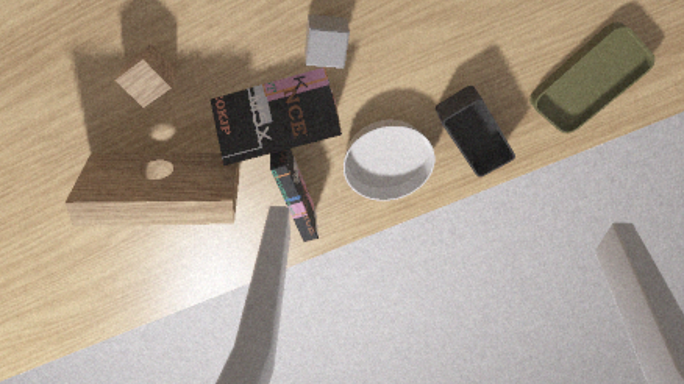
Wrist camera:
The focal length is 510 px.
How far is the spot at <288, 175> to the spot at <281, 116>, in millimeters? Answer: 45 millimeters
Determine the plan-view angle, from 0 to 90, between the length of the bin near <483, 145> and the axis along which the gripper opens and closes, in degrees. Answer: 54°
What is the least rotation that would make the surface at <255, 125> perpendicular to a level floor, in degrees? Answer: 44°
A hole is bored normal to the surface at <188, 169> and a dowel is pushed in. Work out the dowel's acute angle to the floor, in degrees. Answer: 0°
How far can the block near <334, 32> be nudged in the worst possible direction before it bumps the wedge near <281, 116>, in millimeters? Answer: 12 millimeters
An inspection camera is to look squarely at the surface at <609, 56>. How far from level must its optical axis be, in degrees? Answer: 90°
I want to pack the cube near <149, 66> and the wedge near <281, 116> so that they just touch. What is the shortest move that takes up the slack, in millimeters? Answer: 31 millimeters
